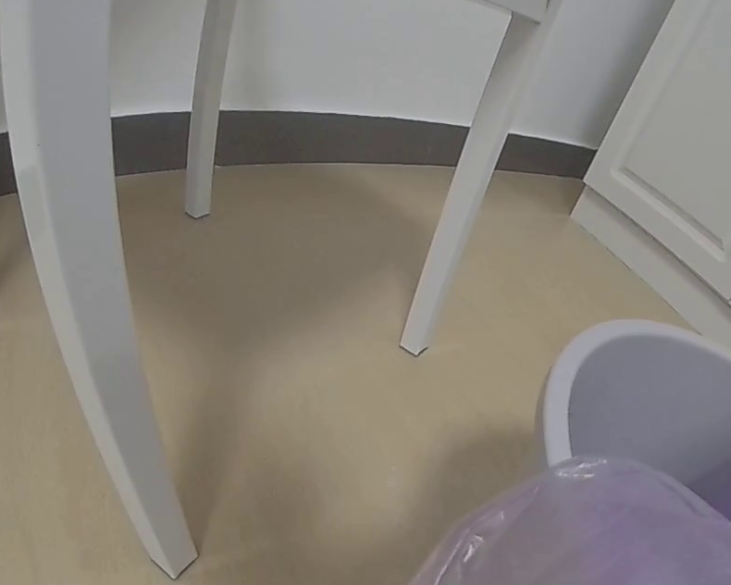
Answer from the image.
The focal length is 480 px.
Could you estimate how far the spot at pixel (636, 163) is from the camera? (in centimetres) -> 83.9 centimetres
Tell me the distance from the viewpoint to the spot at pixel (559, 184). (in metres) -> 1.166 metres
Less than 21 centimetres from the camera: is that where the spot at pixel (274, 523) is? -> no
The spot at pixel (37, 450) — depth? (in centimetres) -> 36.8 centimetres
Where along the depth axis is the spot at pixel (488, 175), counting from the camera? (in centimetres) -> 42.7 centimetres
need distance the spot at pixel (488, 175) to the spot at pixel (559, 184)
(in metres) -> 0.844 metres
